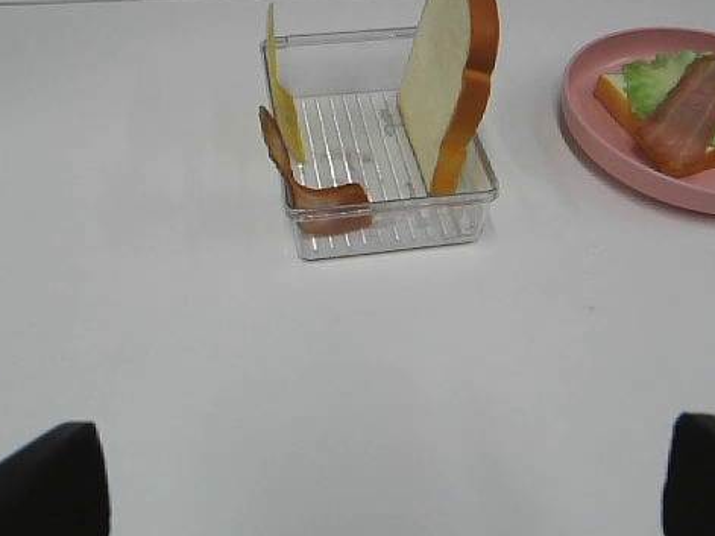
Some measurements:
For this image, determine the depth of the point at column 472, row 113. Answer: It's roughly 0.472 m from the lens.
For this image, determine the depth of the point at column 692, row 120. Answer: It's roughly 0.538 m from the lens.
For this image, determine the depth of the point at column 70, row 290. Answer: It's roughly 0.462 m from the lens.
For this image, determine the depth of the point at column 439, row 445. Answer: It's roughly 0.398 m from the lens.
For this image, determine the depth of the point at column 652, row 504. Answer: It's roughly 0.378 m from the lens.
